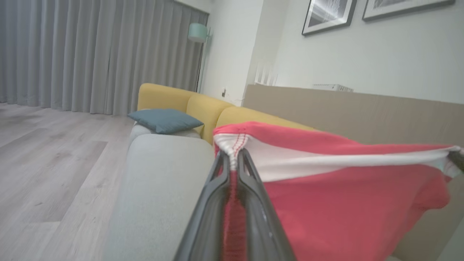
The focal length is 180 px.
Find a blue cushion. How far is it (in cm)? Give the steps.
Position in the image: (165, 120)
Endpoints: (136, 121), (201, 121)
Span in the image = 201 - 136 = 65 px
Real span ≈ 54.1 cm
Depth = focal length × real span / span in the image = 180 × 54.1 / 65 = 149.8 cm
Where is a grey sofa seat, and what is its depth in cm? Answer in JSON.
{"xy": [163, 181], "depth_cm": 70.6}
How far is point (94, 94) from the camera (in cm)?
284.1
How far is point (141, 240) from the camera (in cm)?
44.4
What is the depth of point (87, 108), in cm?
285.5
